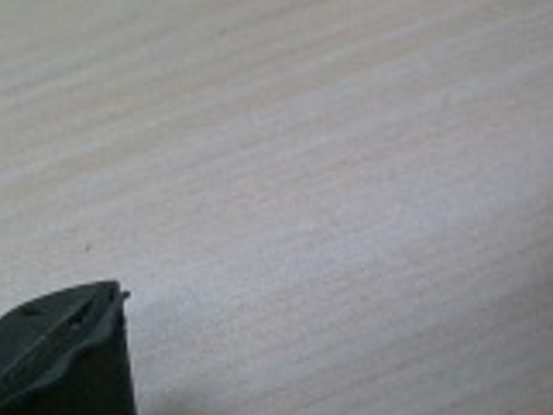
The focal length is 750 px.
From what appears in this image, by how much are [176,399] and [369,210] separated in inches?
1.62

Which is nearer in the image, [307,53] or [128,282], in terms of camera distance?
[128,282]

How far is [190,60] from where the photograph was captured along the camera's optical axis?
0.14 m

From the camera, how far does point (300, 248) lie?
0.12m

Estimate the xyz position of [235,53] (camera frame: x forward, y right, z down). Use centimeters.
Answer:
(14.1, -0.7, -2.8)

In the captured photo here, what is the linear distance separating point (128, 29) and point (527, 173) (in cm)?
7.7

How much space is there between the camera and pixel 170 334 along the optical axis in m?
0.11

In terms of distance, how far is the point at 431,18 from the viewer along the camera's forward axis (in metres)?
0.14

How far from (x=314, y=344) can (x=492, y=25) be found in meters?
0.07

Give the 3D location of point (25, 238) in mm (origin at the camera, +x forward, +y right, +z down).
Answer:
(124, -38, 5)

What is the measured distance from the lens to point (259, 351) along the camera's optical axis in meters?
0.11

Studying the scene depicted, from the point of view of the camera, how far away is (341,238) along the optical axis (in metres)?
0.12

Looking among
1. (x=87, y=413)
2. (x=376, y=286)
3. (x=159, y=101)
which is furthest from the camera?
(x=159, y=101)

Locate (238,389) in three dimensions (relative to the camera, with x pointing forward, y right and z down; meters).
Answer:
(0.106, -0.005, 0.026)

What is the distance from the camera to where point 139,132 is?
13.3 cm

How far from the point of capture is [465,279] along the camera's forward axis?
0.11m

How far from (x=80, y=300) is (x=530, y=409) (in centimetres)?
6.1

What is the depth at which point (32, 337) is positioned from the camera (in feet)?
0.26

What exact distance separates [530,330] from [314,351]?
0.105 ft

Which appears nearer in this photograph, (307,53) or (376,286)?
(376,286)

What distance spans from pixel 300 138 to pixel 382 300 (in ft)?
0.11

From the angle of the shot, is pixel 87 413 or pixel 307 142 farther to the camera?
pixel 307 142

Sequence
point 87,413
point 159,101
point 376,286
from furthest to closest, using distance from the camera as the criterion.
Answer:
point 159,101
point 376,286
point 87,413
